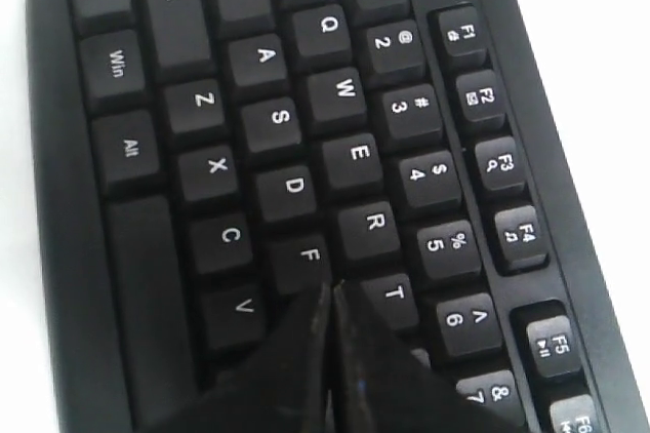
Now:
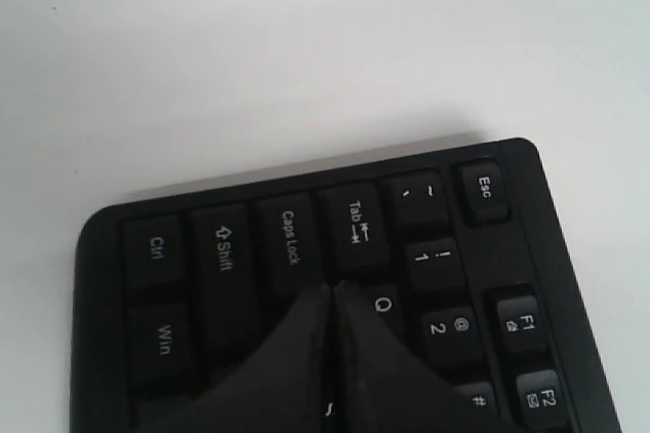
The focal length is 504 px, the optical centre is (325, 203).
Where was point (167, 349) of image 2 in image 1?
[119, 72]
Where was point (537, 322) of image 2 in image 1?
[479, 31]
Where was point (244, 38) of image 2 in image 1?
out of view
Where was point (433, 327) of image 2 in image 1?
[378, 40]
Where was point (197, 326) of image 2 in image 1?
[147, 51]
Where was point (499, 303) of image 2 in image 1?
[442, 15]
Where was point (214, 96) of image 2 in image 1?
out of view
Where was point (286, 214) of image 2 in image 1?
out of view
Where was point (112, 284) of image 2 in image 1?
[60, 21]
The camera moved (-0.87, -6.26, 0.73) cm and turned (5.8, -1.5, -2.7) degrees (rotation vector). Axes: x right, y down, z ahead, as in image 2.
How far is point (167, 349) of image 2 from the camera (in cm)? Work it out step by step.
Match in image 1: (119, 72)
Lens distortion: small
Without the rotation = (119, 72) rotated by (-5.8, 1.5, 2.7) degrees = (143, 117)
Parallax in y = 117 - 349 = -232 px
Pixels from centre = 117 - 203 = -86 px
Depth = (focal length * move down - pixels from centre * move ahead) / parallax = (504 * (-6.26) - (-86) * 0.73) / (-232) = (-3155.04 - (-62.78)) / (-232) = -3092.26 / (-232) = 13.3 cm
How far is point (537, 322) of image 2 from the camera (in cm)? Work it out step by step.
Match in image 1: (479, 31)
Lens distortion: small
Without the rotation = (479, 31) rotated by (-5.8, 1.5, 2.7) degrees = (496, 93)
Parallax in y = 93 - 322 = -229 px
Pixels from centre = 93 - 203 = -110 px
Depth = (focal length * move down - pixels from centre * move ahead) / parallax = (504 * (-6.26) - (-110) * 0.73) / (-229) = (-3155.04 - (-80.3)) / (-229) = -3074.74 / (-229) = 13.4 cm
